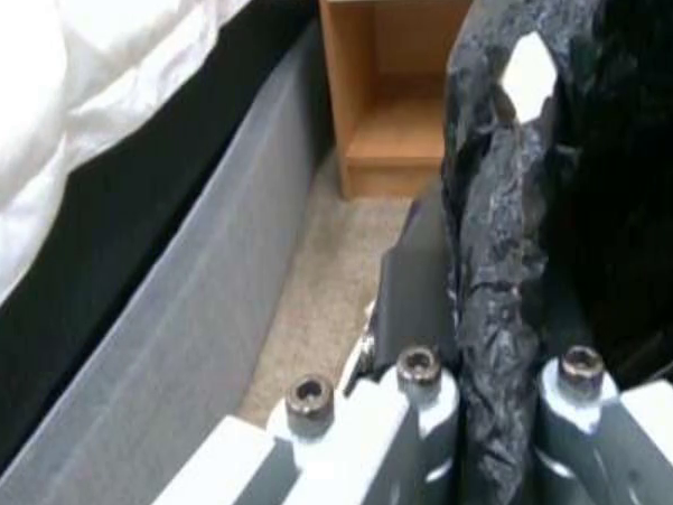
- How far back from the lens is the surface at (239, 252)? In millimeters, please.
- Close to 718 millimeters.
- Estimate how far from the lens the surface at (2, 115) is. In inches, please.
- Its depth is about 13.8 inches.
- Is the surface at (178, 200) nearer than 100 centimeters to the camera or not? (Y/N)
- Y
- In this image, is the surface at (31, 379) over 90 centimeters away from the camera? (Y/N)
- N
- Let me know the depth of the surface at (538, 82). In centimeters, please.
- Its depth is about 11.0 centimeters.
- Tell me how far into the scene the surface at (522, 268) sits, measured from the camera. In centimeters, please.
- I'd estimate 9.8 centimeters.
